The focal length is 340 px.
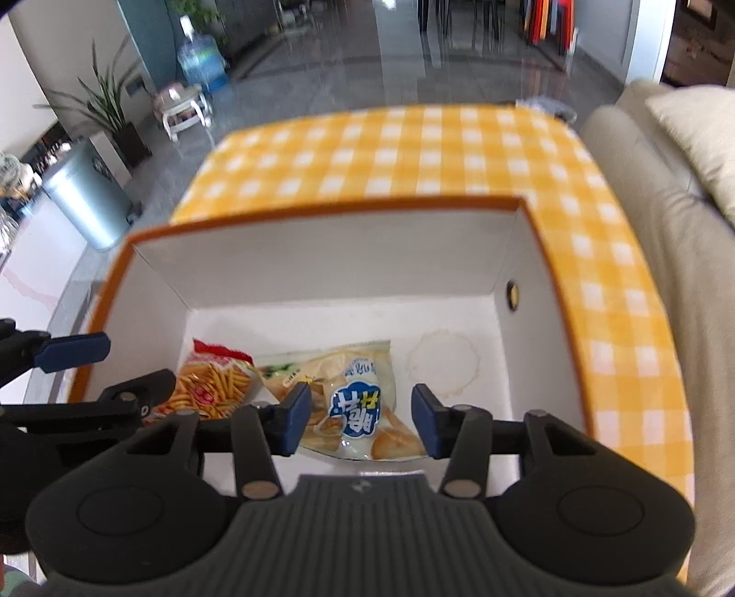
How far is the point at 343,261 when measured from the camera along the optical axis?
24.6cm

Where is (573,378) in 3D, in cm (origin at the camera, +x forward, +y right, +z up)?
(13.9, 9.9, -3.2)

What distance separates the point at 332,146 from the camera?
16.87 inches

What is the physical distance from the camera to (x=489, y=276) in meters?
0.256

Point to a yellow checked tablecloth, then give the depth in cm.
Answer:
(414, 152), 40.2 cm

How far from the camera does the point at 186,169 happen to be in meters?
1.223

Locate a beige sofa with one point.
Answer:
(680, 193)

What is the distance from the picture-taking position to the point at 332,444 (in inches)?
7.48

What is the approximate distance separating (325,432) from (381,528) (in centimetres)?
15.0

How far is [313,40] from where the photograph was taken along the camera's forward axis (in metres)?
2.062

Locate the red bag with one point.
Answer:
(214, 384)

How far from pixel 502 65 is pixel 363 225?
2057 mm

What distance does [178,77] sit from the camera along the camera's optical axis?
5.525 feet

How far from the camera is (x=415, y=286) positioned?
26.9 cm

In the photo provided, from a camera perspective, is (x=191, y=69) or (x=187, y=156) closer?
(x=187, y=156)

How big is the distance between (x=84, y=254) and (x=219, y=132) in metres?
0.823

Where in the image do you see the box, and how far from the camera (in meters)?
(322, 257), 0.240 meters

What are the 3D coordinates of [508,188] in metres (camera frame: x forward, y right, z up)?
(0.351, 0.165, 0.138)

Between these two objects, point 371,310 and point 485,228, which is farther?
point 371,310

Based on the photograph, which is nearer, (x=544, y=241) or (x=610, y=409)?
(x=544, y=241)

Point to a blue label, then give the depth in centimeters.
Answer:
(356, 404), 19.3 centimeters

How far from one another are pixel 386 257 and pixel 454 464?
0.186m
